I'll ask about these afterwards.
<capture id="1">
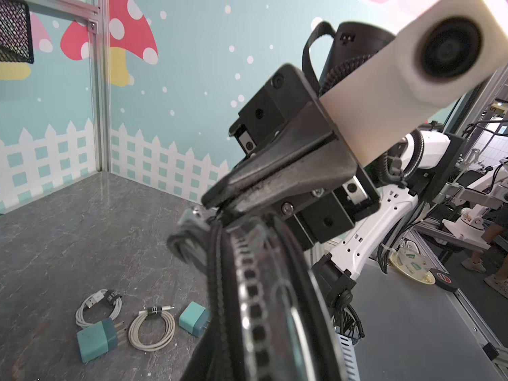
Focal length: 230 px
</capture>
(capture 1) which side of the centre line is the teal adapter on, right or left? Left.
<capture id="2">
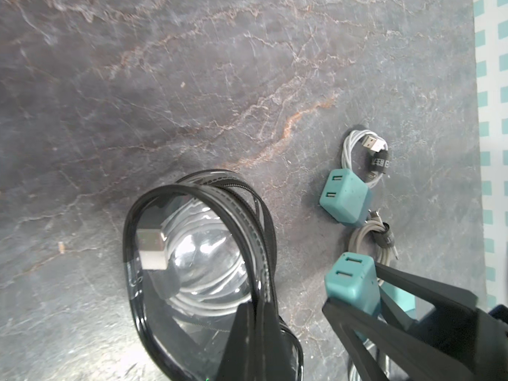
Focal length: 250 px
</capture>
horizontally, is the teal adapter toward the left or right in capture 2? Right.
